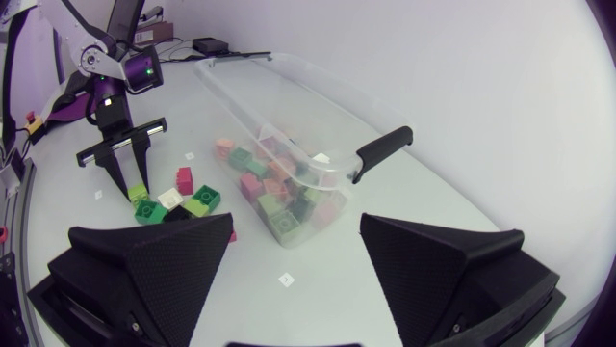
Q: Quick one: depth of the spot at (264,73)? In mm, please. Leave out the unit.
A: 373
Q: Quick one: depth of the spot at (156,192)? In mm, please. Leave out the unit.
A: 301
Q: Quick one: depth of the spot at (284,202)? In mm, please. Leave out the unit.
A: 228
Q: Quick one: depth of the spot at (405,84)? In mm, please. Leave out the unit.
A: 496
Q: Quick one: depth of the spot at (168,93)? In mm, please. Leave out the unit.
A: 559
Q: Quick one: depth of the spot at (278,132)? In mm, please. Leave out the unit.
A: 169
